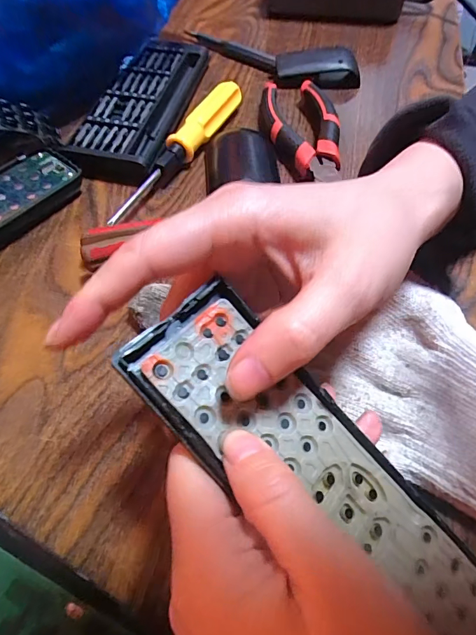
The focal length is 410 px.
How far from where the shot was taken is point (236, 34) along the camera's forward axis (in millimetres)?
383

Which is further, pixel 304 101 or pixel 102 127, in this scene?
pixel 304 101

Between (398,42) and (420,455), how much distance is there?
375 millimetres

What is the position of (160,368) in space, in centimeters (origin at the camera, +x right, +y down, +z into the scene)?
(-2.5, 1.6, 13.0)

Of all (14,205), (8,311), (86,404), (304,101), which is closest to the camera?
(86,404)

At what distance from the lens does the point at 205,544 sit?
10.7 cm

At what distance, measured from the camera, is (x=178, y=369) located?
132mm

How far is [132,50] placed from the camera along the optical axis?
31.4cm

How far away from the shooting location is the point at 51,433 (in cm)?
18.8

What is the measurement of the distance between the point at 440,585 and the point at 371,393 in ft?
0.243

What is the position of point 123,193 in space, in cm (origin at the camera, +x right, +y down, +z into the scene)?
(-7.7, -8.3, 27.1)

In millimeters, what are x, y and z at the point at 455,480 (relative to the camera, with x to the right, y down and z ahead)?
(89, 67, 167)

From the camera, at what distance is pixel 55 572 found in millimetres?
147

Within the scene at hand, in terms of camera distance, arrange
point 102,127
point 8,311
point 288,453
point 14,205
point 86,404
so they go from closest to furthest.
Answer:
point 288,453 < point 86,404 < point 8,311 < point 14,205 < point 102,127

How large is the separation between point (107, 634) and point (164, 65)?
0.361m

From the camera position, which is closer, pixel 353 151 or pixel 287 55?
pixel 353 151

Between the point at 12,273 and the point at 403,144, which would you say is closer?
the point at 403,144

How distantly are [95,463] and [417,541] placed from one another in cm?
13.3

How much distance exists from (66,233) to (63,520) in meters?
0.163

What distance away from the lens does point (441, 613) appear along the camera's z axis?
13.3 cm

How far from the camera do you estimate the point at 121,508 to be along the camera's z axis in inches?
6.79

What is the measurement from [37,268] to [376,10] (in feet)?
1.272

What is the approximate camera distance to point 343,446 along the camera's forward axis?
143 mm
